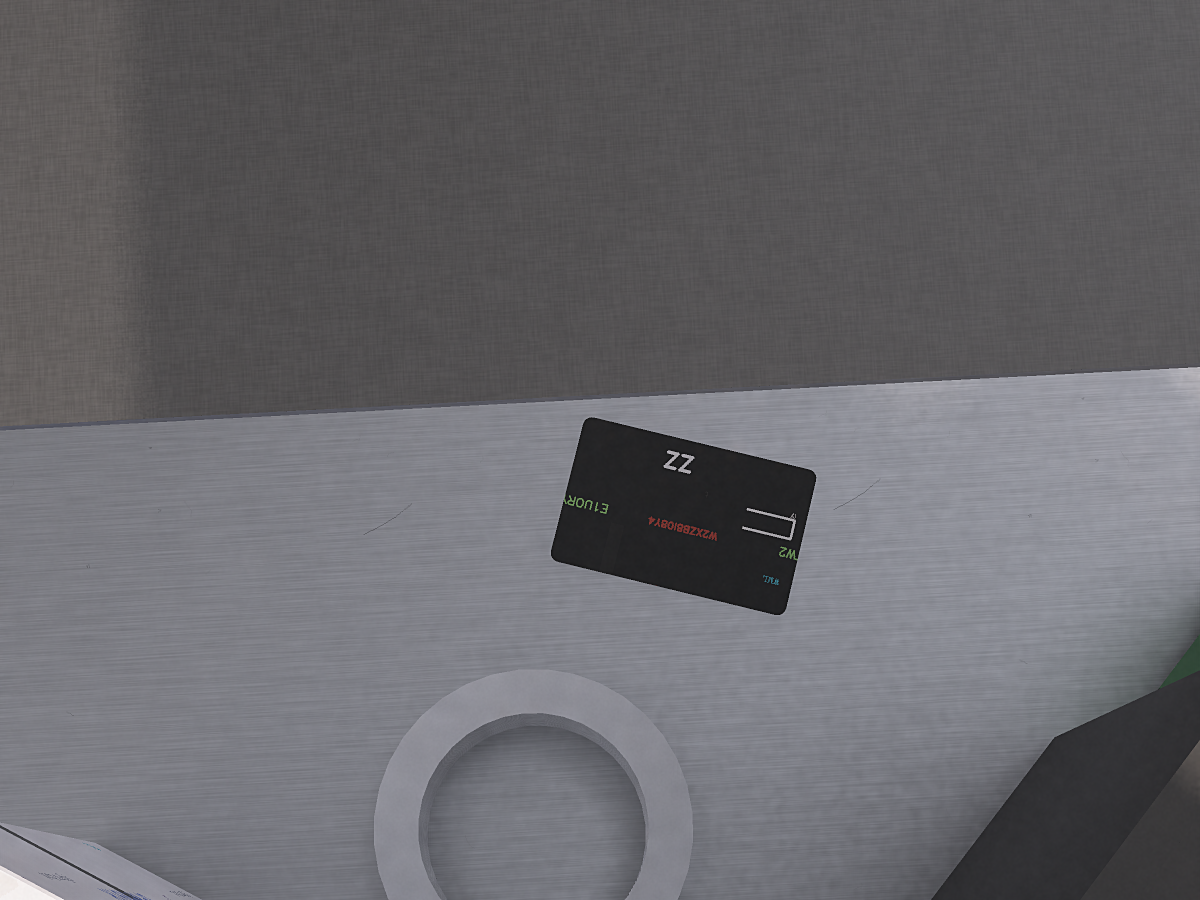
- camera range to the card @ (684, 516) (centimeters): 88
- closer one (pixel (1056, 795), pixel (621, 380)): pixel (1056, 795)
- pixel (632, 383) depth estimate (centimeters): 182
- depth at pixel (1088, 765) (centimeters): 73
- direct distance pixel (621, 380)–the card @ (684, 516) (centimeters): 94
